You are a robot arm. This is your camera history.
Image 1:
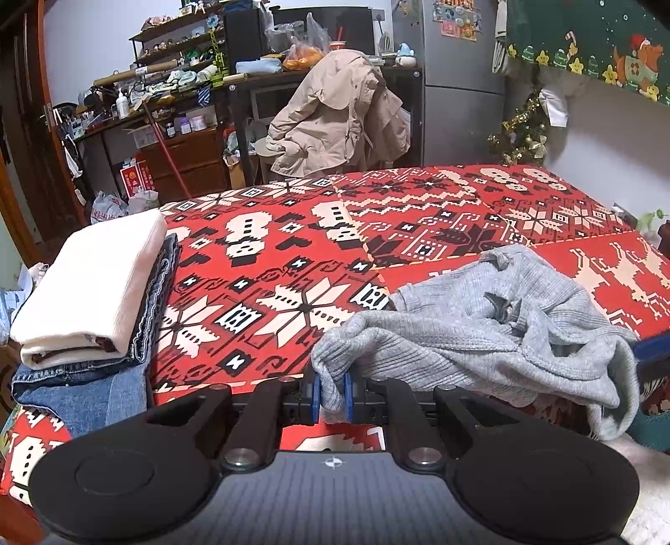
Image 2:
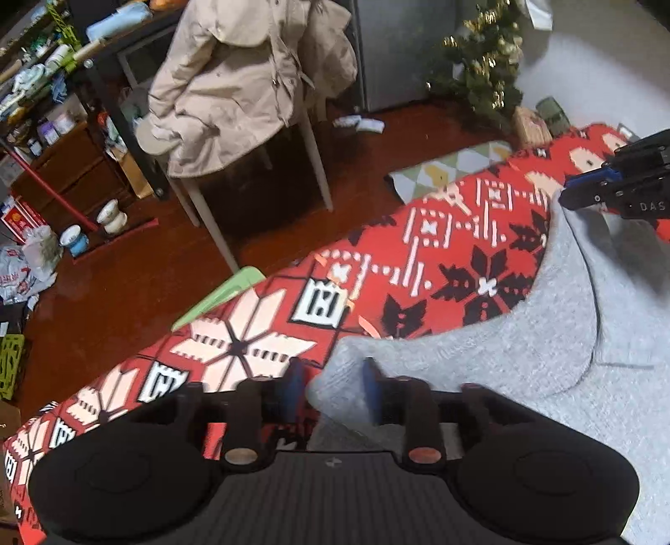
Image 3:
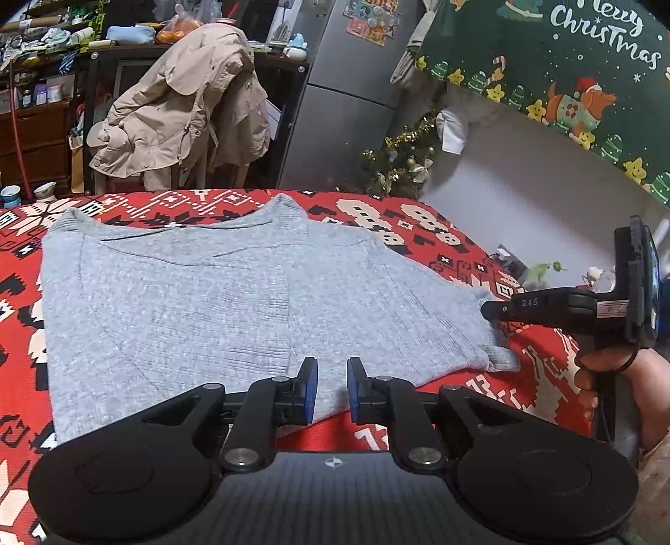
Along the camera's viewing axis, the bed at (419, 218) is 50.1 cm out.
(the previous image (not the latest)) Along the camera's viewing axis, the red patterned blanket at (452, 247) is 22.4 cm out.
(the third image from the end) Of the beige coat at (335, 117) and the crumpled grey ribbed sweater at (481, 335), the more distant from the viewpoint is the beige coat.
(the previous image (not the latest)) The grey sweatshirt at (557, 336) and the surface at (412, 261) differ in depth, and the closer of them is the grey sweatshirt at (557, 336).
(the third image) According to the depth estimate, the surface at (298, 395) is 10.4 cm from the camera.
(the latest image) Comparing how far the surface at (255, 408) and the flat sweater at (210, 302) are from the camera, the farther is the flat sweater at (210, 302).
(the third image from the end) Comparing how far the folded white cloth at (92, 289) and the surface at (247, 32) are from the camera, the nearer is the folded white cloth at (92, 289).
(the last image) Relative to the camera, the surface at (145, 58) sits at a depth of 96.5 cm.
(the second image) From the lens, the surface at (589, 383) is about 14.5 cm away.
